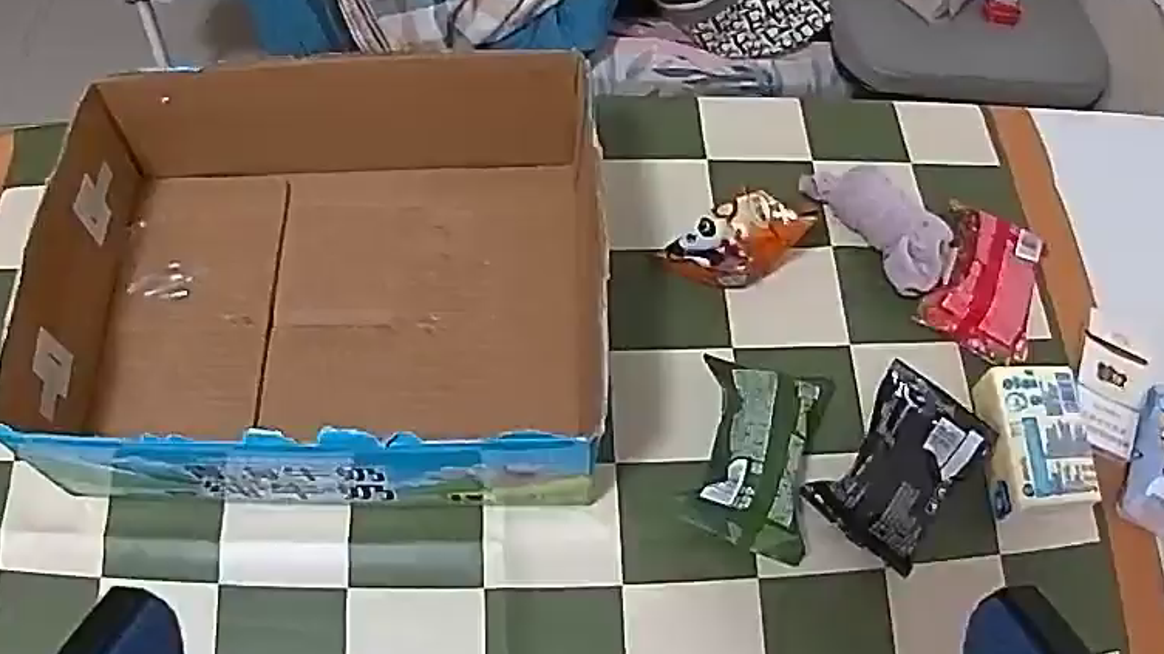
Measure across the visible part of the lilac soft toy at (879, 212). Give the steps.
True size ≈ 10.1 cm
Opposite edges: (839, 171), (944, 279)
Size in the image = √((944 - 839)² + (279 - 171)²) = 151 px
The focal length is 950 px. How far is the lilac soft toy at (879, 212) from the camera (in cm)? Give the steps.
Depth = focal length · true size / size in the image = 950 · 10.1 / 151 = 63.5 cm
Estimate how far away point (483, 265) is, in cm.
60.6
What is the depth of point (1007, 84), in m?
1.112
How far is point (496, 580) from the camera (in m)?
0.520
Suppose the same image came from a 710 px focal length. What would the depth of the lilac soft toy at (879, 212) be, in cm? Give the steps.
Depth = focal length · true size / size in the image = 710 · 10.1 / 151 = 47.5 cm
